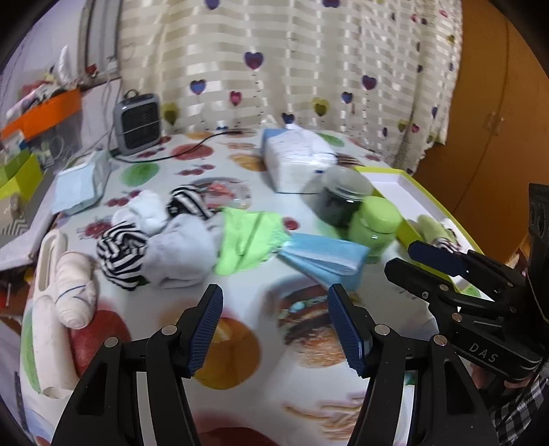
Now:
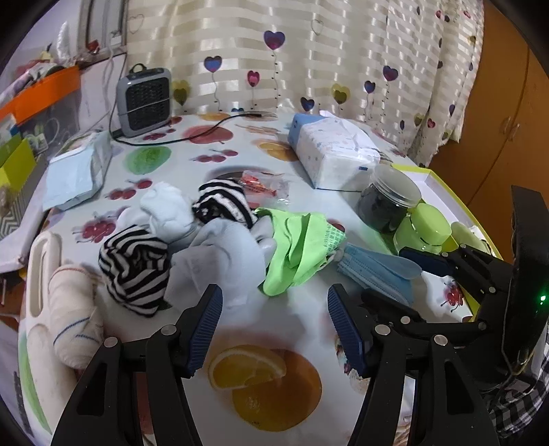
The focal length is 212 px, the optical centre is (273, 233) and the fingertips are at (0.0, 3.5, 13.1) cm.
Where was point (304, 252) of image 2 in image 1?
[253, 242]
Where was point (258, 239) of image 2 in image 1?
[209, 228]
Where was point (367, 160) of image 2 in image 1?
[322, 163]
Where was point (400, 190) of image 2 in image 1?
[349, 186]
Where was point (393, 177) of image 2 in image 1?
[344, 176]
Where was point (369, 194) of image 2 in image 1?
[322, 193]
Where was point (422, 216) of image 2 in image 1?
[370, 208]
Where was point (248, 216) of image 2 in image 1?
[202, 211]
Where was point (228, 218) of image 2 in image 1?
[188, 213]
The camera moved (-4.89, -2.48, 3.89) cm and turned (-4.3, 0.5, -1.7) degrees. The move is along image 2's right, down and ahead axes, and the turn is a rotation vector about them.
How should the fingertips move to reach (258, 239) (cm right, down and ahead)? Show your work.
Match in image 1: (209, 228)
Lens distortion: small
Without the rotation = (209, 228) rotated by (4.3, -0.5, 1.7) degrees = (207, 210)
Parallax in x = 207 - 258 = -51 px
Pixels from centre = 207 - 273 = -66 px
Depth = (focal length × move right - pixels from centre × move ahead) / parallax = (212 × (-4.89) - (-66) × 3.89) / (-51) = (-1036.68 - (-256.74)) / (-51) = -779.94 / (-51) = 15.3 cm
Right of the camera = (x - centre x) × depth / focal length = (258 - 273) × 15.3 / 212 = -1.1 cm
Down from the camera = (y - centre y) × depth / focal length = (239 - 233) × 15.3 / 212 = 0.4 cm
From the fingertips = (right, down, depth) - fingertips = (-1.1, 0.4, 15.3) - (0.0, 3.5, 13.1) = (-1.1, -3.1, 2.2) cm
Between the fingers? no
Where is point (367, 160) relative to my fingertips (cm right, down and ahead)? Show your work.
Match in image 1: (322, 163)
Lens distortion: too large to triangulate
Estimated depth ≈ 24.2 cm
Right of the camera ≈ 12.1 cm
Down from the camera ≈ -9.4 cm
From the fingertips = (right, down, depth) - fingertips = (12.1, -9.4, 24.2) - (0.0, 3.5, 13.1) = (12.1, -12.9, 11.1) cm
Between the fingers? no
